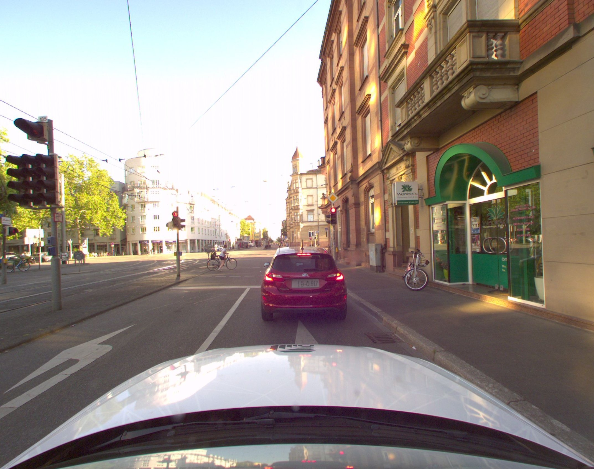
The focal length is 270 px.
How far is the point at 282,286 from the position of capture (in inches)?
196

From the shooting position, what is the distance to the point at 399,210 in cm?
1097

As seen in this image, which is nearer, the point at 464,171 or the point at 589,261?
the point at 589,261

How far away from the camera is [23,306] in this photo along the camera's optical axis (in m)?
6.52

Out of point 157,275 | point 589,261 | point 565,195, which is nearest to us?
point 589,261

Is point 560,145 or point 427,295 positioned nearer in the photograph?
point 560,145

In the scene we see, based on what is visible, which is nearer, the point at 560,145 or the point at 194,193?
the point at 560,145

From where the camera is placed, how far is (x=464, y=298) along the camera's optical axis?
6387mm

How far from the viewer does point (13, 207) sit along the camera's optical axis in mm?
22498

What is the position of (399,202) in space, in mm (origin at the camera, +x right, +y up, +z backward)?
(3126, 950, -8427)

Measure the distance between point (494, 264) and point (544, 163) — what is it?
2.80 m

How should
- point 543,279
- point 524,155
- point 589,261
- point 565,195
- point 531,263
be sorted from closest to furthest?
point 589,261, point 565,195, point 543,279, point 524,155, point 531,263

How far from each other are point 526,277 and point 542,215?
1620mm

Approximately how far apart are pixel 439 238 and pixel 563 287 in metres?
3.78

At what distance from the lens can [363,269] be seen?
44.2ft

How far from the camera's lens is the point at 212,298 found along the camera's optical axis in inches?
298

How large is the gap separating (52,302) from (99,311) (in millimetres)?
2252

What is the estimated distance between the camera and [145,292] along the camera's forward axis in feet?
26.5

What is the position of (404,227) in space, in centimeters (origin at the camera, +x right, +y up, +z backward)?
(429, 25, -1097)

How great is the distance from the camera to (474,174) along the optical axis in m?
7.24

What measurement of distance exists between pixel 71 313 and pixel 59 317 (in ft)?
0.78

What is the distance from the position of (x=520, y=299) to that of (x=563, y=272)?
1.06 meters

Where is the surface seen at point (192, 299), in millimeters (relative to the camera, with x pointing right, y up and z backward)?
(-2955, -1808, -7427)
